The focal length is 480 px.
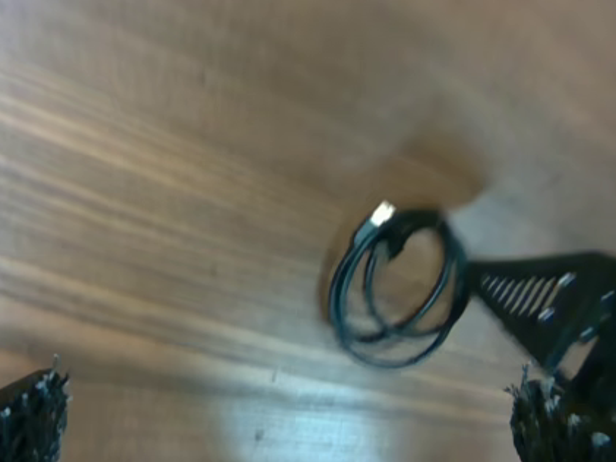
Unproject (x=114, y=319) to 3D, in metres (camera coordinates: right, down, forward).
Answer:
(-0.108, 0.049, 0.262)

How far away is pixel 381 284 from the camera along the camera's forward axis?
13.12 inches

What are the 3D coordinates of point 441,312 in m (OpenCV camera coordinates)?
(0.101, 0.062, 0.364)

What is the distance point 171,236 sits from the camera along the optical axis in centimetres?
26.3

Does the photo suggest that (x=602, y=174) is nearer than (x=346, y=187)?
No

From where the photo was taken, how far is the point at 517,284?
27.0 centimetres

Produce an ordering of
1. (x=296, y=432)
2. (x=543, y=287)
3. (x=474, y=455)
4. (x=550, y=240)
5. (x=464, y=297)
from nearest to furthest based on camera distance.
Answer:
(x=543, y=287), (x=296, y=432), (x=464, y=297), (x=550, y=240), (x=474, y=455)

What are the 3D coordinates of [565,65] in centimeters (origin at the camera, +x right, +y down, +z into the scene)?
(19.1, -12.3, 35.4)

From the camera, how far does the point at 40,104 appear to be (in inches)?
8.67

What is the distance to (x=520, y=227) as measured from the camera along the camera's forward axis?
1.237 feet

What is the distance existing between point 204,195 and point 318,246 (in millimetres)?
82

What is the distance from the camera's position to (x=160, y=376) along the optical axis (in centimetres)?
28.2

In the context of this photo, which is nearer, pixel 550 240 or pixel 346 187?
pixel 346 187

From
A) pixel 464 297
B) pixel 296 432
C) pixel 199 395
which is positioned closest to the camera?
pixel 199 395

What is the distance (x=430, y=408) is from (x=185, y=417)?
0.666 ft

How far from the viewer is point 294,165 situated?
28.3cm

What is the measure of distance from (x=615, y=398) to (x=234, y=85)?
25.0 centimetres

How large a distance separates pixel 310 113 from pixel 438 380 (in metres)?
0.24

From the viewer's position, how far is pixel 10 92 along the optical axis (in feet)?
0.70

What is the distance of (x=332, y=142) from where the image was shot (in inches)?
11.40

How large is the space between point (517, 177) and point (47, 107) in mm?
316

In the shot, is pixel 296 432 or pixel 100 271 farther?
pixel 296 432

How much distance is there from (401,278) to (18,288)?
23.8 centimetres
